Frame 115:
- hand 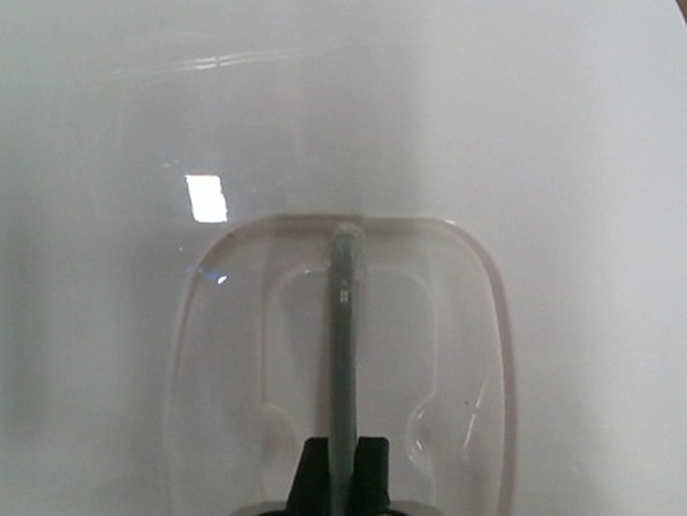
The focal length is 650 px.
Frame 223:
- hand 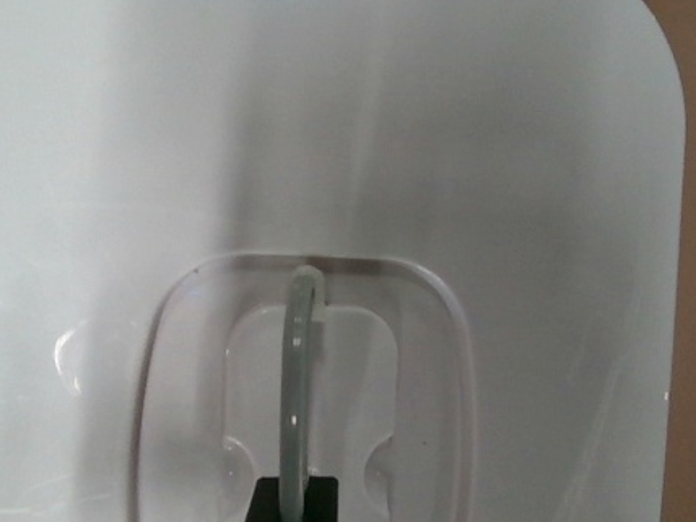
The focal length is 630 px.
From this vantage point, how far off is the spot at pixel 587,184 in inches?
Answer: Around 8.7 inches.
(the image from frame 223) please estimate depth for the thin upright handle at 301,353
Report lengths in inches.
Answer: Around 7.0 inches.
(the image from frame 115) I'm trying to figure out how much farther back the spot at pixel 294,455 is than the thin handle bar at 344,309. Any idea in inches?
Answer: Around 1.1 inches.
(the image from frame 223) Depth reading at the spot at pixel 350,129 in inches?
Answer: Around 8.3 inches.
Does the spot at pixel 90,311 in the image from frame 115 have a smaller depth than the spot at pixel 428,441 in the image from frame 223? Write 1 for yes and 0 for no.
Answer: 1
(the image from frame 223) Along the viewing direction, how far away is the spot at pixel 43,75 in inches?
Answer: Around 7.3 inches.
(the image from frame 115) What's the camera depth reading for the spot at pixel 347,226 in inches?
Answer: Around 8.1 inches.
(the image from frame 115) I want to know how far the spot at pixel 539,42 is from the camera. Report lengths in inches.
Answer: Around 7.8 inches.
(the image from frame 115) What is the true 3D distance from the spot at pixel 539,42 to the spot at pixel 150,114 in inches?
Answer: Around 4.8 inches.
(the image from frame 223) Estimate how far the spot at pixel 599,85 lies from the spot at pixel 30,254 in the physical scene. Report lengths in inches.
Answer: Around 7.6 inches.
